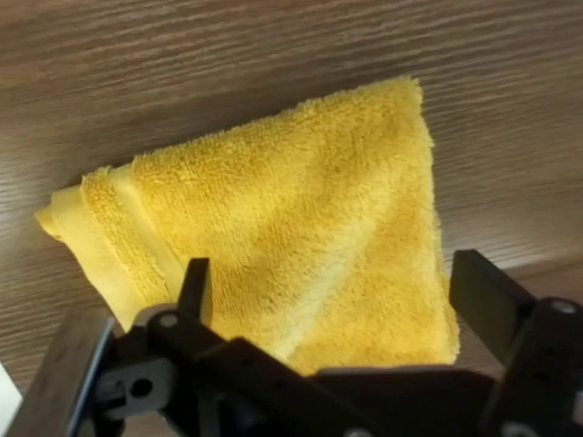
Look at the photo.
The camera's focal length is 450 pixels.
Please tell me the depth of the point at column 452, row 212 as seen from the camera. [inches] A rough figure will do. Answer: 9
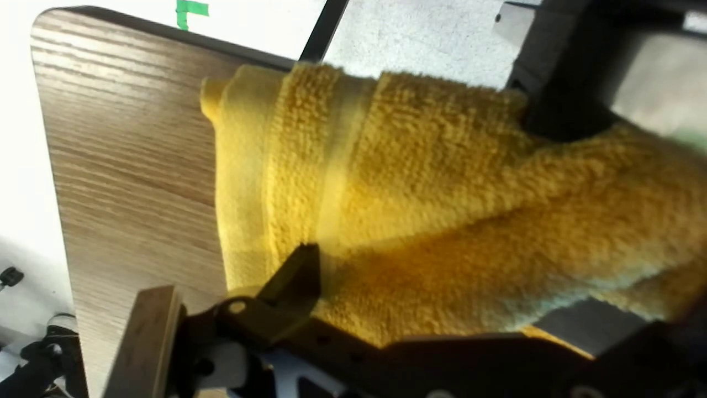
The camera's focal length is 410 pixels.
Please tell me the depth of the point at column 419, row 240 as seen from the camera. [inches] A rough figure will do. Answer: 5
